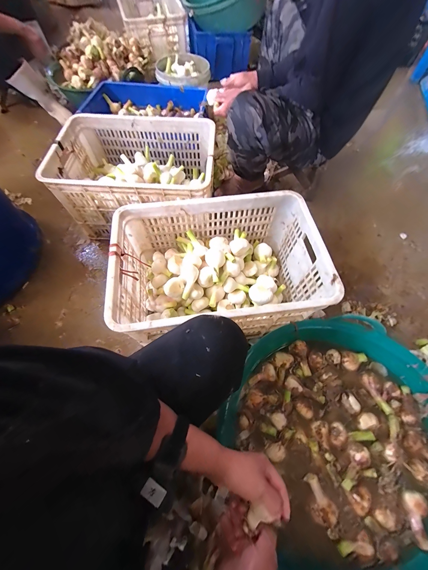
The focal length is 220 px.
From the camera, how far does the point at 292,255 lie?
0.71 metres

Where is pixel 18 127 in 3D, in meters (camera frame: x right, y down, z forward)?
(-1.193, -0.966, 1.331)

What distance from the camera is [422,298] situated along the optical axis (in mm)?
803

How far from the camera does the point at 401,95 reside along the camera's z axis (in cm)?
159.2

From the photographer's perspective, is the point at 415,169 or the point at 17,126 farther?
the point at 17,126

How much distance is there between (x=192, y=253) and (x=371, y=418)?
2.136 ft

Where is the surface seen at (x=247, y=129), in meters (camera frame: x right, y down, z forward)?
(0.087, -0.409, 0.573)

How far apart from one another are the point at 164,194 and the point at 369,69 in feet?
2.12

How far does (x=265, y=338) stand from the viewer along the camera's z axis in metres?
0.58

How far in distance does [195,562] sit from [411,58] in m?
2.81

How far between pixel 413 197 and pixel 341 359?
106.2cm

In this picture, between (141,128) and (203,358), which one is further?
(141,128)

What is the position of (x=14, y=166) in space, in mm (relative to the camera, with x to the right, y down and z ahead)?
(-1062, -631, 1160)

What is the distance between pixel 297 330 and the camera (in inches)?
23.64

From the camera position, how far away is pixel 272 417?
549 millimetres

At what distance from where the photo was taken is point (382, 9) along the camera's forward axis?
0.51 metres

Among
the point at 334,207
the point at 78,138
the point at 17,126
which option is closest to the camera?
the point at 78,138

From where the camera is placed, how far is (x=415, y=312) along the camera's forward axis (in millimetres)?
800

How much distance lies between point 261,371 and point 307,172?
3.367 ft

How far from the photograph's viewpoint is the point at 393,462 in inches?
19.80

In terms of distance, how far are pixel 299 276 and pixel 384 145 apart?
1.54m

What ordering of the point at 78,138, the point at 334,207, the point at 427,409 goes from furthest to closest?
the point at 334,207 → the point at 78,138 → the point at 427,409

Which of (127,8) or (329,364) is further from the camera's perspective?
(127,8)
